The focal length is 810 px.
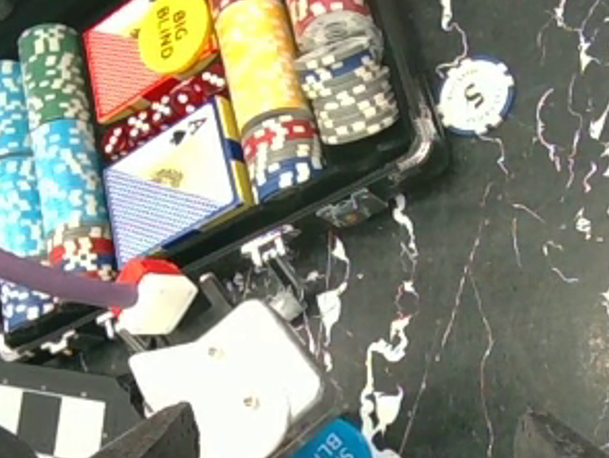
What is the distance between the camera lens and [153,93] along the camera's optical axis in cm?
48.2

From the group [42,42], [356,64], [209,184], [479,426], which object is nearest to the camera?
[479,426]

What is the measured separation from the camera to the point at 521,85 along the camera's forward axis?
1.269ft

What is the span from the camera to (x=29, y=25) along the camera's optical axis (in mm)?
537

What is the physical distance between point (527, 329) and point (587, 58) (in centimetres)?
12.7

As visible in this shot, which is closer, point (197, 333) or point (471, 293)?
point (197, 333)

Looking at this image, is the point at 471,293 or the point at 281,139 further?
the point at 281,139

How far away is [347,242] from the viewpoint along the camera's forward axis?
0.42 meters

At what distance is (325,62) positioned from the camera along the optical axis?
390 mm

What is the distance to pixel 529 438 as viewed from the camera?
132 millimetres

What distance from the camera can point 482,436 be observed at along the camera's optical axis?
357 millimetres

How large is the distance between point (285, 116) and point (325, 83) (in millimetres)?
26

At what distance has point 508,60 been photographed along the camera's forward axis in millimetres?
393

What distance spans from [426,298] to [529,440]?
257 mm

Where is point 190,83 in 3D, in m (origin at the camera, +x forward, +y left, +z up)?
(0.466, 0.062, 0.080)

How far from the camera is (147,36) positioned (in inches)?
19.13

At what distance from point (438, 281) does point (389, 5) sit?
135mm

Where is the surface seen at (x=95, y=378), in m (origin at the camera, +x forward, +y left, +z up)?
(0.466, 0.119, -0.086)

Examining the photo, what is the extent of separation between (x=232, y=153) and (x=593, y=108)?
18.1 centimetres

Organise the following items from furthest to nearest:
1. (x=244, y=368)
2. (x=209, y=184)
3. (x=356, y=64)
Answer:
(x=209, y=184)
(x=356, y=64)
(x=244, y=368)

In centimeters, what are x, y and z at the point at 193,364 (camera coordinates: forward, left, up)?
(24.1, 3.3, -4.0)

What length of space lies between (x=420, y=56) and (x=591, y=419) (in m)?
0.20

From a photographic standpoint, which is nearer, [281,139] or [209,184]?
[281,139]
